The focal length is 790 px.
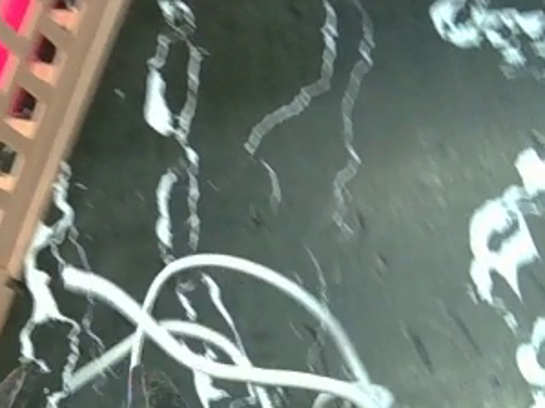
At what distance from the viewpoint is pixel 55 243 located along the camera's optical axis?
0.914 feet

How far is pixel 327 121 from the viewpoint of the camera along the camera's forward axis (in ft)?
0.852

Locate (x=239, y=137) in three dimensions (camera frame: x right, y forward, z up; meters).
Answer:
(-0.012, 0.268, 0.022)

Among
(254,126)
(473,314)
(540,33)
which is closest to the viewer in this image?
(473,314)

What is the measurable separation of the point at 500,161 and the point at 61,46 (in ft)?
0.496

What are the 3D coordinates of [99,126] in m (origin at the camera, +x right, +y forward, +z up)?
(-0.064, 0.291, 0.029)

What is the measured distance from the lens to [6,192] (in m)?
0.268

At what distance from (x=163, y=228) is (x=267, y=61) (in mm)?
66

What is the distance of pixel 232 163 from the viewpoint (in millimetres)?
266

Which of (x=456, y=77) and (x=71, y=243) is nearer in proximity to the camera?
(x=456, y=77)

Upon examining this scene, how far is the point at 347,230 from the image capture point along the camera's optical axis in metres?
0.243

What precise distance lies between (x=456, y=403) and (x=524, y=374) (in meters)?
0.018

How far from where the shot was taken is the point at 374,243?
23.9 centimetres

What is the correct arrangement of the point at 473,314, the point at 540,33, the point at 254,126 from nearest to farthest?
1. the point at 473,314
2. the point at 540,33
3. the point at 254,126

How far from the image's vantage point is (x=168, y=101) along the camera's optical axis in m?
0.284

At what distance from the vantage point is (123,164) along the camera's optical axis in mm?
281

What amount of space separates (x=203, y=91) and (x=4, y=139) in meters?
0.071

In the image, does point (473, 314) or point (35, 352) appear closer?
point (473, 314)

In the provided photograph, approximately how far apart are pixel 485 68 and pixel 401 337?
83 mm

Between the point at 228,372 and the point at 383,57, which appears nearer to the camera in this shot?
the point at 228,372

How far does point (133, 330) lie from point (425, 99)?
11.4cm

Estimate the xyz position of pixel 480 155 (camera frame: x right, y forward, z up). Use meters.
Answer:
(0.057, 0.239, 0.013)

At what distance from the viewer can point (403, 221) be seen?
0.783ft
